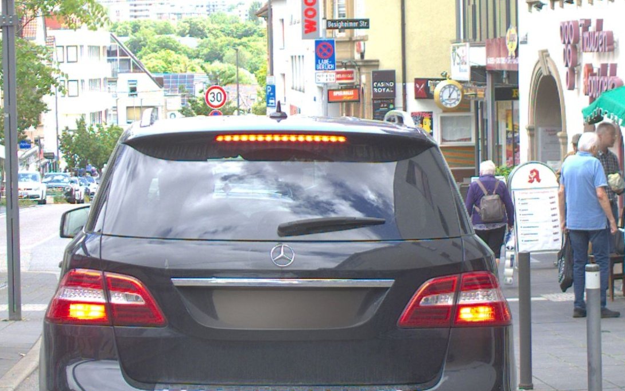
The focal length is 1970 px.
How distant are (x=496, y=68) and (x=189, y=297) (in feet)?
151

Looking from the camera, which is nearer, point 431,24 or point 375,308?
point 375,308

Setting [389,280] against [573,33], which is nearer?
[389,280]

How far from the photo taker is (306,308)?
7422 millimetres

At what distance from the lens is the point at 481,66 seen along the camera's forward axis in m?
49.6

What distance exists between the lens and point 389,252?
740 centimetres

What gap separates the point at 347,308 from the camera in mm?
7442

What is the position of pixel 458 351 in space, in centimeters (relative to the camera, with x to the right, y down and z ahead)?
(55, 58, 743)

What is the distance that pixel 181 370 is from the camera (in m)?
7.32

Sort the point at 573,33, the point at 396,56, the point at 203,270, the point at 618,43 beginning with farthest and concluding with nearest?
the point at 396,56 > the point at 573,33 > the point at 618,43 > the point at 203,270

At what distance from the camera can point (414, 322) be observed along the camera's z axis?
23.9 ft

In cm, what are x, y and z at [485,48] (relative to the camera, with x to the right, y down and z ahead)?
(425, -360, 4861)

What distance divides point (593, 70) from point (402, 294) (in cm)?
1868

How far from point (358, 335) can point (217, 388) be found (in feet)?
1.86

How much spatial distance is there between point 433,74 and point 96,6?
35607 mm

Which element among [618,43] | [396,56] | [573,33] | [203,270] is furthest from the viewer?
[396,56]

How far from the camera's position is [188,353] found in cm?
735

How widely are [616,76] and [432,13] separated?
33543 millimetres

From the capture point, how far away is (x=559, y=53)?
2809cm

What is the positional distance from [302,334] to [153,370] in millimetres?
583

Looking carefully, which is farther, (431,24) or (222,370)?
(431,24)

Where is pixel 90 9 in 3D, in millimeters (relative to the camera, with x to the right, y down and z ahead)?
(-2501, -2084, 22099)

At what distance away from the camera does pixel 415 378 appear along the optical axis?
739cm
